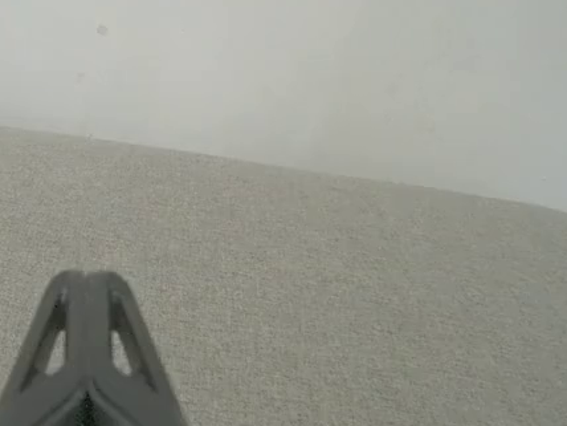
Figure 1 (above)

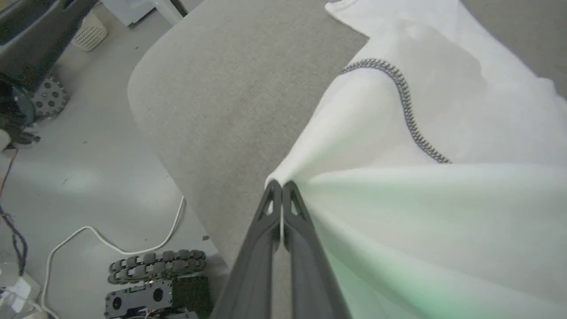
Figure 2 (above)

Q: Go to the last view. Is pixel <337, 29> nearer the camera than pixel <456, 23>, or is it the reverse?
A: pixel <456, 23>
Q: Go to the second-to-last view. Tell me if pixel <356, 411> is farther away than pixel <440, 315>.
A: No
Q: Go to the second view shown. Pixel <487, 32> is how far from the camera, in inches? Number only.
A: 7.9
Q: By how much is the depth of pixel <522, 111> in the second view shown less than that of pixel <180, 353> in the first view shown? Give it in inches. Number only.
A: 5.3
